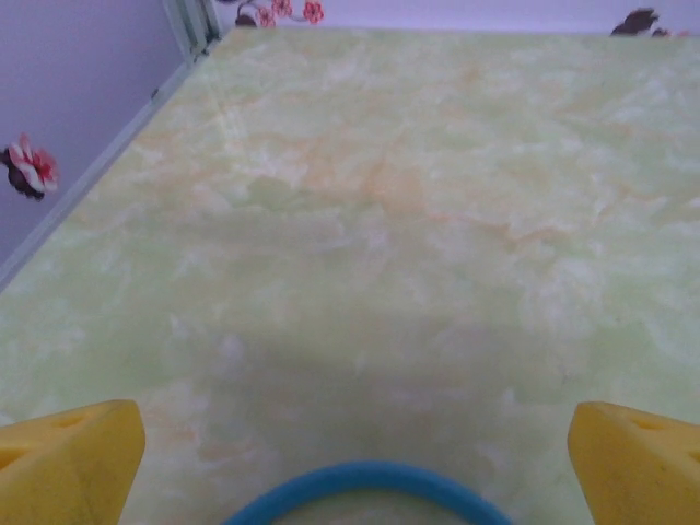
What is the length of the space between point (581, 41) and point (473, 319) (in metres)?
0.275

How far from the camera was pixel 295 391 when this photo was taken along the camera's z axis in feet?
0.563

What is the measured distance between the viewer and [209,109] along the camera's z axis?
30.8cm

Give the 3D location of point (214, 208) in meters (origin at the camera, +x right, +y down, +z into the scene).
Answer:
(-0.076, -0.030, 0.242)

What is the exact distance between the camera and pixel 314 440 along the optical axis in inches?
6.27

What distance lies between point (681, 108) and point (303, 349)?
27.7cm

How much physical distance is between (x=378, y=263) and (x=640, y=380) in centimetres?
11.7

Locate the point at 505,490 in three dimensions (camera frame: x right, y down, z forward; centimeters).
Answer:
(5.3, 7.7, 14.4)

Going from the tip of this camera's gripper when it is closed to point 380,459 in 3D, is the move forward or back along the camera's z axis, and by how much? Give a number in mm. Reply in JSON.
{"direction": "forward", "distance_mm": 57}

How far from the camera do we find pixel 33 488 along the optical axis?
6.4 centimetres

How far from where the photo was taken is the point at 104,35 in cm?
34.1

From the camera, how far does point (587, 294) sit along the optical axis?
0.620 feet

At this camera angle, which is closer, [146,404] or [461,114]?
[146,404]

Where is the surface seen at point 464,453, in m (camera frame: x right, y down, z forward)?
(0.041, 0.068, 0.153)

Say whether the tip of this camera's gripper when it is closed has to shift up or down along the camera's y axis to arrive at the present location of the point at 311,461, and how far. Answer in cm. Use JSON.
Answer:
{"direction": "down", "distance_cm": 4.2}

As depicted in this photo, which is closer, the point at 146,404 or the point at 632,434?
the point at 632,434

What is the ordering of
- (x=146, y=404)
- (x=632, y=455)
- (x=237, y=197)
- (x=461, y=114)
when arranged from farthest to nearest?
1. (x=461, y=114)
2. (x=237, y=197)
3. (x=146, y=404)
4. (x=632, y=455)

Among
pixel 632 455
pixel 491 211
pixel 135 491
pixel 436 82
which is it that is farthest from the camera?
pixel 436 82

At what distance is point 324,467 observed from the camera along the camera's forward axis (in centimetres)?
15.3

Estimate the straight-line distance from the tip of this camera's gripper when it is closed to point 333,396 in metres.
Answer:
0.078

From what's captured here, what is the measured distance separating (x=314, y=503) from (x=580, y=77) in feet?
1.030

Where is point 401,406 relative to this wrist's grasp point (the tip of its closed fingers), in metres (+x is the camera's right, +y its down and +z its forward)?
(0.019, 0.026, 0.070)

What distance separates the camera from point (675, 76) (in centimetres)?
29.0

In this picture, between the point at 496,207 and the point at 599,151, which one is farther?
the point at 599,151

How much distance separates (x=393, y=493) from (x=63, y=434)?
10.9cm

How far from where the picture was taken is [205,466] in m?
0.156

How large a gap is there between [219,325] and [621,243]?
0.194m
